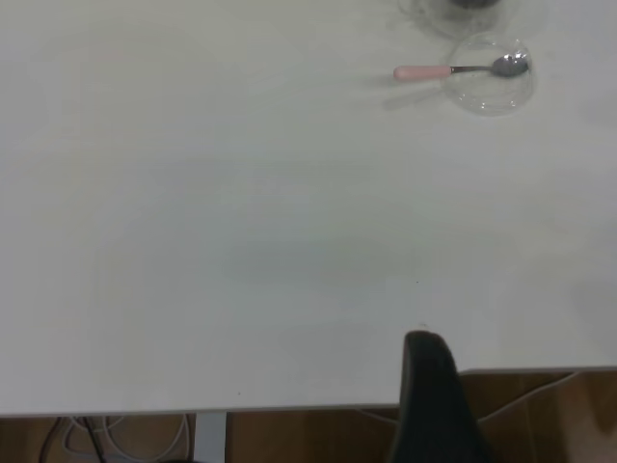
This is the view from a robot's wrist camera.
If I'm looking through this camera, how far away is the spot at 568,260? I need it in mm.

The spot at 568,260 sits about 497 millimetres away.

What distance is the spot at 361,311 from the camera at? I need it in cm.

I'd say 48.1 centimetres.

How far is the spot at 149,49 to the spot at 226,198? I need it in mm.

About 184 millimetres, straight-line.

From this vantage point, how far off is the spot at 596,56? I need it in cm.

I'd say 57.8 centimetres.

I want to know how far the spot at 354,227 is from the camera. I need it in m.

Approximately 0.510 metres.

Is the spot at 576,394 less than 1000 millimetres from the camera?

no

